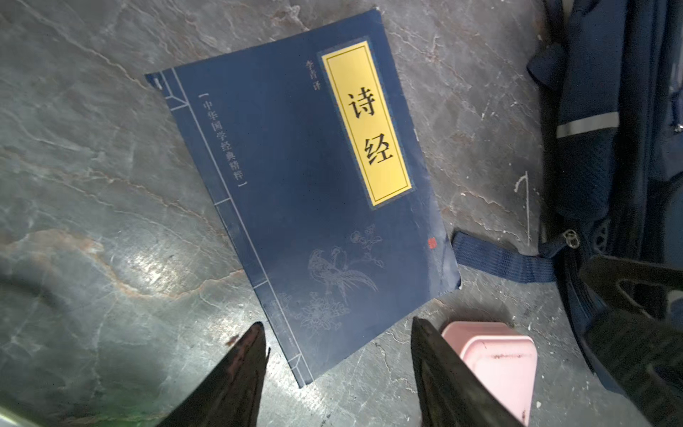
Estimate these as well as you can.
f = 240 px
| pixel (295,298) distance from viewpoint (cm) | 15 |
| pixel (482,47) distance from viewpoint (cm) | 21 |
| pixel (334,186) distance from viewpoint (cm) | 15 |
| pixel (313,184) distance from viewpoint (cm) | 15 |
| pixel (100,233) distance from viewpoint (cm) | 12 |
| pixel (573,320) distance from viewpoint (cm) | 26 |
